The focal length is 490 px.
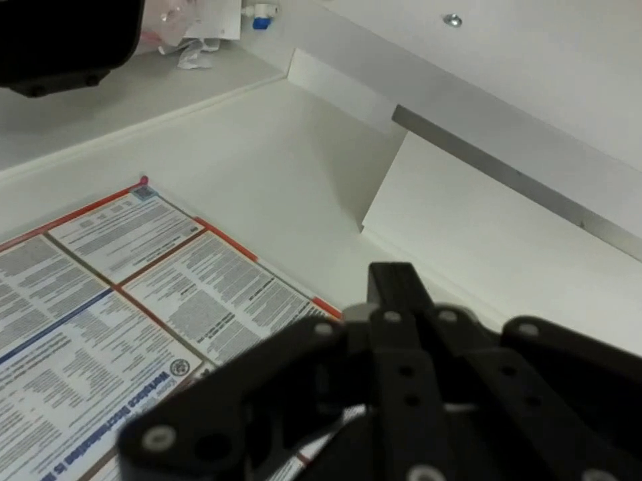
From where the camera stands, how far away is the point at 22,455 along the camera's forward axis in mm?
342

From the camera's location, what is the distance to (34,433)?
1.166ft

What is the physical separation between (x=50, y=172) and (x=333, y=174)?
1.256 feet

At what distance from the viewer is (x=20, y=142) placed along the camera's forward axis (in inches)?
21.83

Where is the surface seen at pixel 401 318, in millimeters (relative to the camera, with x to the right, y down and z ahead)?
(21, 20, 127)

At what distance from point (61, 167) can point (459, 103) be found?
529 mm

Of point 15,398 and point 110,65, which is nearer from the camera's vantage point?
point 15,398

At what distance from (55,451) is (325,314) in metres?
0.282

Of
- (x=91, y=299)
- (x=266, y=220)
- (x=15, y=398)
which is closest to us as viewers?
(x=15, y=398)

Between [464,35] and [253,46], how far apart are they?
794mm

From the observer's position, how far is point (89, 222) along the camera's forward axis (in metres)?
0.524

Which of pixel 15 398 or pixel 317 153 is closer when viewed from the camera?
pixel 15 398

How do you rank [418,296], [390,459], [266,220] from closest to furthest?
1. [390,459]
2. [418,296]
3. [266,220]

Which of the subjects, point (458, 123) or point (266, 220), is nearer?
point (458, 123)

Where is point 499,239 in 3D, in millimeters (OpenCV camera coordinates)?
(199, -1, 557)

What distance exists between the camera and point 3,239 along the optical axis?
1.545ft

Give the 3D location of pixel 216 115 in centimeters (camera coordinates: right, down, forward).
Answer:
(-16.5, -19.7, 76.8)

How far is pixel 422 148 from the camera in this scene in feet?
1.803

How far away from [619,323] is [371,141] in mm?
475

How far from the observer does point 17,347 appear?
0.398m

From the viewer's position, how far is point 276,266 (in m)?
0.569

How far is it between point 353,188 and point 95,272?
390mm

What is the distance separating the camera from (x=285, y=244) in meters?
0.601
